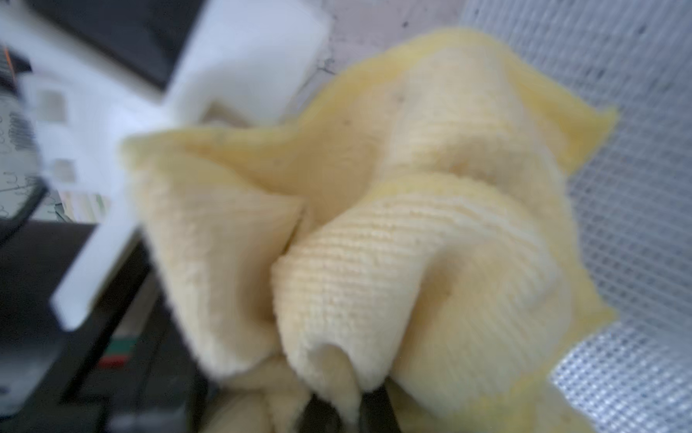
1. Tell me the distance from the camera to the point at (398, 110).
57 millimetres
2. How much more remote from the camera is the point at (648, 206) than the point at (444, 114)?
23 millimetres
3. Not the pixel distance, the real one: how far is the point at (583, 42) from the point at (404, 34)?
52 millimetres
4. Please determine whether the point at (404, 34) is closer to the camera than the point at (340, 249).
no
5. What's the z-distance of the point at (645, 414) from the camera?
88 millimetres
6. Find the distance between the point at (583, 42) and the camera.
72 millimetres
